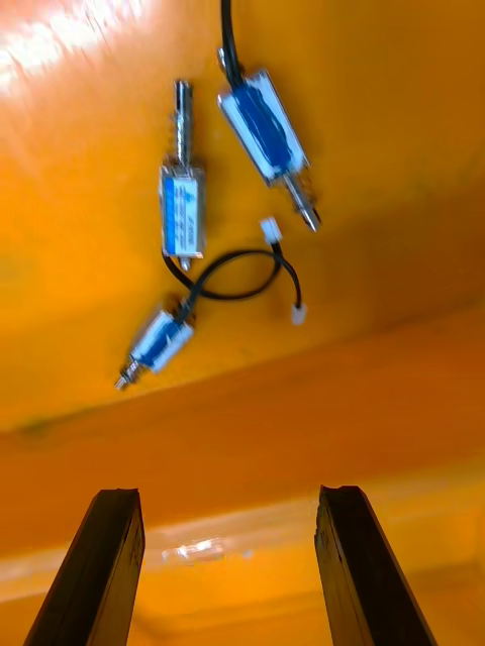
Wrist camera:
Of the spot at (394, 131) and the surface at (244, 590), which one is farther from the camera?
It would be the surface at (244, 590).
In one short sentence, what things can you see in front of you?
I can see three small metal devices with cables and plungers, lying on a glossy surface, plus two gripper fingers.
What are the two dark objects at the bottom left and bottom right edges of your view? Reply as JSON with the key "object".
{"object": "gripper fingers"}
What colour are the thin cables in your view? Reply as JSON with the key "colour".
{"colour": "black"}
